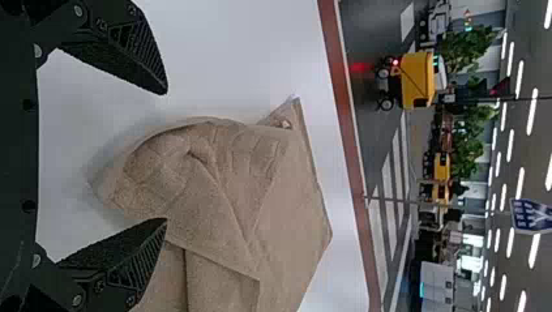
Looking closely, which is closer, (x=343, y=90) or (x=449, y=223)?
(x=343, y=90)

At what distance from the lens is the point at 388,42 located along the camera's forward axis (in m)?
4.927

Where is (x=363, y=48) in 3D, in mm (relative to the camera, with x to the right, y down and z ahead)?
(1144, -1403, 3688)

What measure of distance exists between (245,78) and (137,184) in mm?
192

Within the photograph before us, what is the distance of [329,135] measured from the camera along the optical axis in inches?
23.70

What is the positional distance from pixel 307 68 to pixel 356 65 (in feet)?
10.806

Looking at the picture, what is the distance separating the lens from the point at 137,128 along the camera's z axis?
24.9 cm

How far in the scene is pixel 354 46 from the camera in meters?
3.382

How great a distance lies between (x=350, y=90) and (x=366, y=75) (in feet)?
2.373

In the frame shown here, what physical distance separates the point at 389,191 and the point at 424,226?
3.680m

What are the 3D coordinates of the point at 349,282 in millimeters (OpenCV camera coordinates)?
(193, 336, 746)

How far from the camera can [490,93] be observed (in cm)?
570.0

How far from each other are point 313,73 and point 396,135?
5630 mm

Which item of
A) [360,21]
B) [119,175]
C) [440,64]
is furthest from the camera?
[440,64]

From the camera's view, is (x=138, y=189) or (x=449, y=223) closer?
(x=138, y=189)

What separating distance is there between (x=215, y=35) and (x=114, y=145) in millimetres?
166

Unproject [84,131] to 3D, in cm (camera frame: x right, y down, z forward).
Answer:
(-14.7, -1.9, 21.4)

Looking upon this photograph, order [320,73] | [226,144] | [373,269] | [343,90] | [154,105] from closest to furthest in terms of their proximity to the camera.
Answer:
[154,105] < [226,144] < [320,73] < [343,90] < [373,269]

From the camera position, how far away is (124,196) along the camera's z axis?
0.779ft

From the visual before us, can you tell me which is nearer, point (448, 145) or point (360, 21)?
point (360, 21)

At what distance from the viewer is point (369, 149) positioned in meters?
4.118

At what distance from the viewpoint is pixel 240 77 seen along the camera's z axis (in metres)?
0.358

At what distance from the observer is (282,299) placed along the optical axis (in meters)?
0.452
